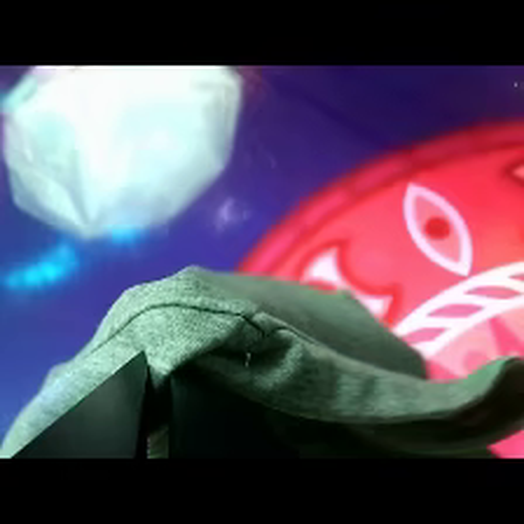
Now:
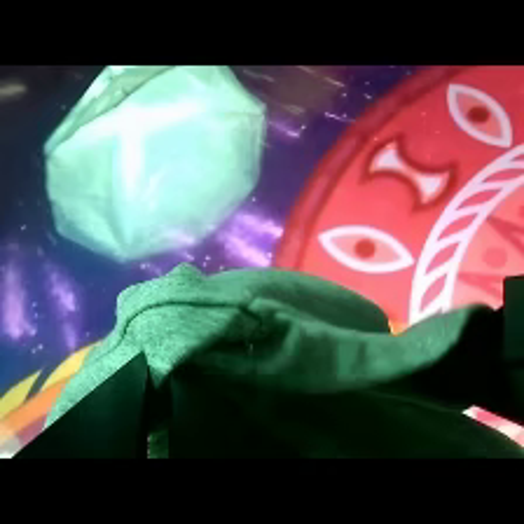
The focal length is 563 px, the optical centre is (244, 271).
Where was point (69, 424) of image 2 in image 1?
on the gripper
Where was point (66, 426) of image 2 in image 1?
on the gripper
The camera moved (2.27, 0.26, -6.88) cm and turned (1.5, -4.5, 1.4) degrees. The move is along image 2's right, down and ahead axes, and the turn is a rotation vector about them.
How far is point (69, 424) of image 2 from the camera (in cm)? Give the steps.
Match in image 1: it moves with the camera, so can't triangulate
Estimated depth ≈ 11.1 cm
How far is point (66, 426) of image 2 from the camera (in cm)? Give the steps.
Match in image 1: it moves with the camera, so can't triangulate
Estimated depth ≈ 11.0 cm
